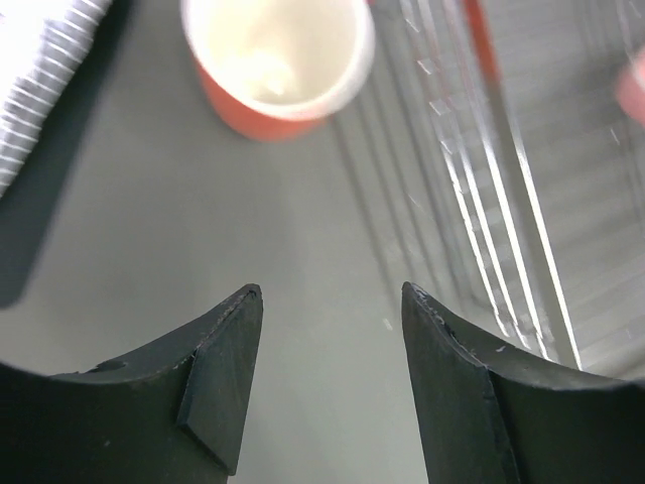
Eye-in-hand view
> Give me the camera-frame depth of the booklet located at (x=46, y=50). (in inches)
9in.
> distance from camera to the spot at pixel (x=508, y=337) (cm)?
34cm.
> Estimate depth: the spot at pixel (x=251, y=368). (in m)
0.13m.
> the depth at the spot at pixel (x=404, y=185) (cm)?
31cm.
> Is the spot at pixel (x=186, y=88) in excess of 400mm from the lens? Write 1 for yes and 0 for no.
0
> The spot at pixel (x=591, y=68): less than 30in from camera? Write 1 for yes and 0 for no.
1
